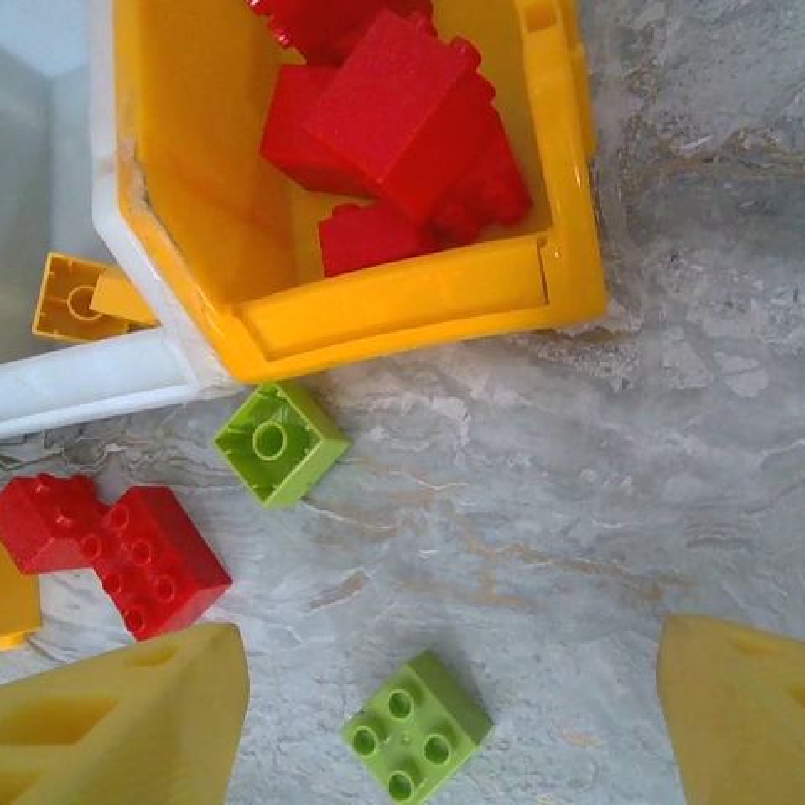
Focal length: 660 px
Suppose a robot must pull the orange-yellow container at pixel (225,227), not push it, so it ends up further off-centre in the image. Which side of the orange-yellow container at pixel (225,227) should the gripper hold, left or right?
left
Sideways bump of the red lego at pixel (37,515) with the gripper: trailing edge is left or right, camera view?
right
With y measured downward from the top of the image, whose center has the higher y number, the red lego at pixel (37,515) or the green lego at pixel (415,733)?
the green lego
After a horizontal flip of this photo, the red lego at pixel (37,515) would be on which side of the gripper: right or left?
right
